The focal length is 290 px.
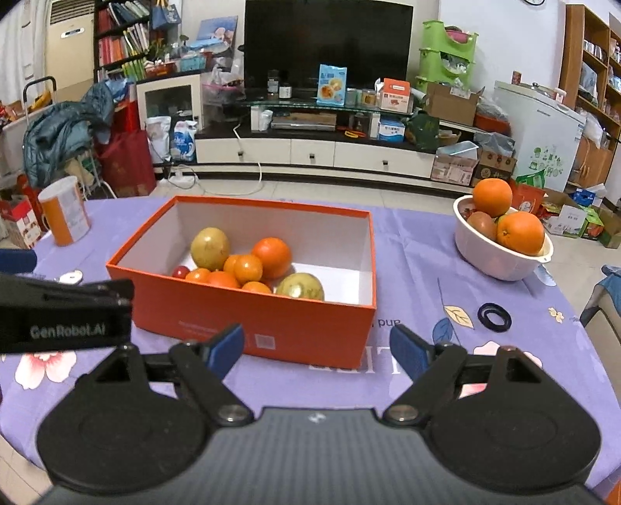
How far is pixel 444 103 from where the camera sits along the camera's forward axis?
140.3 centimetres

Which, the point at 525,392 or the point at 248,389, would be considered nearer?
the point at 525,392

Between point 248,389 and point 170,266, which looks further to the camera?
point 170,266

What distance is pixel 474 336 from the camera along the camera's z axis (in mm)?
339

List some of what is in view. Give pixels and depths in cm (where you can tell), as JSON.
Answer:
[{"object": "bowl", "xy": [500, 260], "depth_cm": 39.5}, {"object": "box", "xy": [271, 323], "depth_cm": 26.2}, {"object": "black ring", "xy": [493, 316]}]

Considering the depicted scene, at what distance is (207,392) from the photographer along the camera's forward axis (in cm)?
6.3

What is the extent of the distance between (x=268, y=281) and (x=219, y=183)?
4.533 feet

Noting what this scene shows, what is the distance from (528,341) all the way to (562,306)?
0.508 ft

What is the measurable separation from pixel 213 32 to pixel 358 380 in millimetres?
2326

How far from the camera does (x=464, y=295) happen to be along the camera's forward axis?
40.2 cm

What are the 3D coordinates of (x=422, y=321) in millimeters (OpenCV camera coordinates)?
(135, 83, 360)

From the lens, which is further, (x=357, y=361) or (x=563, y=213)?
(x=563, y=213)

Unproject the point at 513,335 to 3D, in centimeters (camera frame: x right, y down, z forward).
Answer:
(28.0, 11.1, 34.1)

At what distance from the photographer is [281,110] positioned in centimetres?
151.4

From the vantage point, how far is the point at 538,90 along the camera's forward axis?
123.5 cm

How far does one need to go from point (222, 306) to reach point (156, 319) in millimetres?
105

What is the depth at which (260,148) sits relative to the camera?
4.930 ft

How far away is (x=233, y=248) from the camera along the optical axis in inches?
16.81
